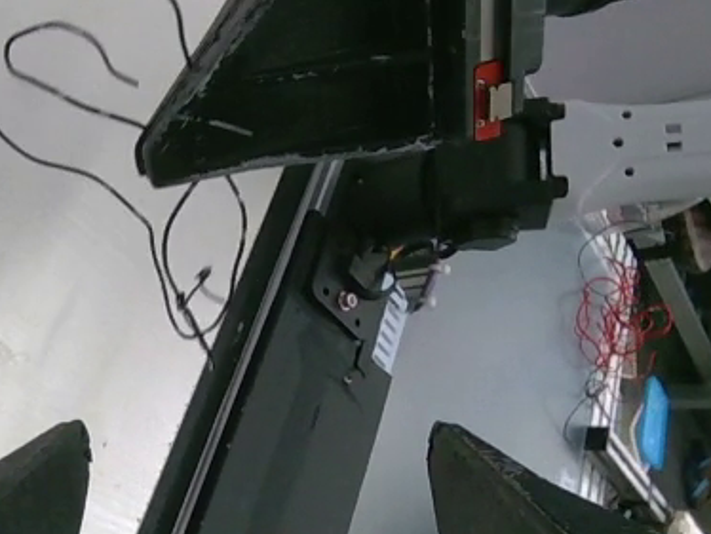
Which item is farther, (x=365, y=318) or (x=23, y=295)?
(x=365, y=318)

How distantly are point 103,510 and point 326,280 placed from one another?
22.4 cm

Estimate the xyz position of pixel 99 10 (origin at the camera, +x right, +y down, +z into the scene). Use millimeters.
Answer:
(-138, -138, 405)

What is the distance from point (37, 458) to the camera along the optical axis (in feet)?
0.367

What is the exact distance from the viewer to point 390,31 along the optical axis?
0.699ft

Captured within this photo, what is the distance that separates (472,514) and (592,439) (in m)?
0.820

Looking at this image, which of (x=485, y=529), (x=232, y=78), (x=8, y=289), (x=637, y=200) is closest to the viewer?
(x=485, y=529)

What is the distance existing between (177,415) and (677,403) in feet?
14.070

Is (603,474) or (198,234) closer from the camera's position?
(198,234)

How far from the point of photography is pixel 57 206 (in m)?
0.366

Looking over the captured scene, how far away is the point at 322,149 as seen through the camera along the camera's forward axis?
21.9cm

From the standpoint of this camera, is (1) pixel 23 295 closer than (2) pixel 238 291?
Yes

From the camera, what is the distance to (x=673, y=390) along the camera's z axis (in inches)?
168.39

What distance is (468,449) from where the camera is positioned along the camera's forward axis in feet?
0.418

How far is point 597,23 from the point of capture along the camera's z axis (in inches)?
31.28

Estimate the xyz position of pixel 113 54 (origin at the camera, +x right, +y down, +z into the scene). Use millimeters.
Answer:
(-133, -116, 408)

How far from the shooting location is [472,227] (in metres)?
0.493

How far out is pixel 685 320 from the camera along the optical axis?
4015mm

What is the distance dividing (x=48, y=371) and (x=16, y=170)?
9.9cm

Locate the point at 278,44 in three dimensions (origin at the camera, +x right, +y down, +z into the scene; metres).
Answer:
(-0.021, -0.058, 0.204)

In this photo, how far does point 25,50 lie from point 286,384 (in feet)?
0.814

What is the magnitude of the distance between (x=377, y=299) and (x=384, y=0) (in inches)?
14.53

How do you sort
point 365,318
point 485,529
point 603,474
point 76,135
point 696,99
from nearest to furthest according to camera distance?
point 485,529
point 76,135
point 365,318
point 696,99
point 603,474
